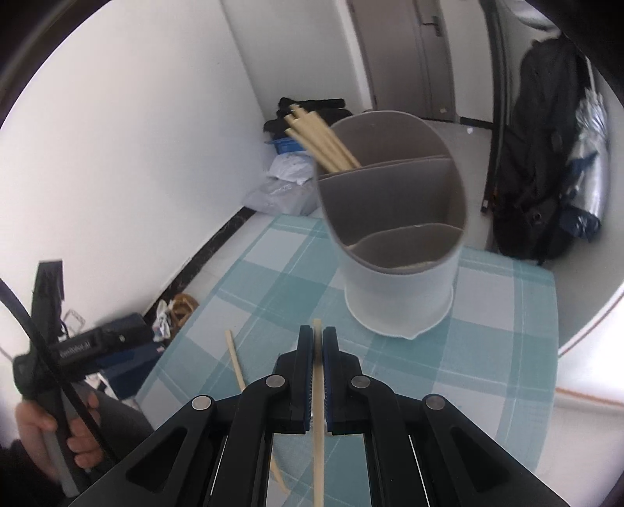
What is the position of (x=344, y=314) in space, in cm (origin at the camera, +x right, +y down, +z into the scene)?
(2.6, 4.7, 25.0)

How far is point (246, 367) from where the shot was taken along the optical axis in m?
0.231

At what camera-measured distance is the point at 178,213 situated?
88.7cm

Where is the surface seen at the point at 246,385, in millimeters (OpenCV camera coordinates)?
(-74, 116, 216)

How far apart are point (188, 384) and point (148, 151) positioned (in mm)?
907

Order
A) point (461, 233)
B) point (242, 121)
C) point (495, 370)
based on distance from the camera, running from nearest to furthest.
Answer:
point (461, 233) < point (495, 370) < point (242, 121)

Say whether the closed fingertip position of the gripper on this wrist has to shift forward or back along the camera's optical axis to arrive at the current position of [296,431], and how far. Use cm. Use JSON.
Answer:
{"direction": "back", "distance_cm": 7.0}

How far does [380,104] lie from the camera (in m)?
1.924

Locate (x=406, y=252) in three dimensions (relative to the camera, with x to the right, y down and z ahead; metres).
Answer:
(0.058, -0.012, 0.153)

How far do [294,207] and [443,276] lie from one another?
92.4 cm

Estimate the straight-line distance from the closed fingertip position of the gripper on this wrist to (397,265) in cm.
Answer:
6.9

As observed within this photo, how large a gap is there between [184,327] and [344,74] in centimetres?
223.4

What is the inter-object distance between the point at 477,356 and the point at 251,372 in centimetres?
22.4

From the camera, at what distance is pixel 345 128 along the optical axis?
167mm

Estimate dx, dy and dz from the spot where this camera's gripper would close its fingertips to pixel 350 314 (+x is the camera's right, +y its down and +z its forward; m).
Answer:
(0.032, 0.010, 0.118)

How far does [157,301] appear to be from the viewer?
2.875 feet

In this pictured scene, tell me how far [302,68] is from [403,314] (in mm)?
1727

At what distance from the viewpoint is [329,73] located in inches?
55.86

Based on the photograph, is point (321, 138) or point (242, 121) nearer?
point (321, 138)

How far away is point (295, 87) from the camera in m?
1.214

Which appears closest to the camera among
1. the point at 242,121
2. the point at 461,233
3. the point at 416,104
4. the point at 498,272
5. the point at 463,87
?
the point at 461,233

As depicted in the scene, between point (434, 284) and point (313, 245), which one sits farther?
point (313, 245)

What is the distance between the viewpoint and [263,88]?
103.0cm

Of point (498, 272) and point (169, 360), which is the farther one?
point (169, 360)

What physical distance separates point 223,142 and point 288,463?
1180 mm

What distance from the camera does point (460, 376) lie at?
0.173 meters

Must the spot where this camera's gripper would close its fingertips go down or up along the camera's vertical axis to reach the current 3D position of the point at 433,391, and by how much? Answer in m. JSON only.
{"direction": "down", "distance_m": 0.068}
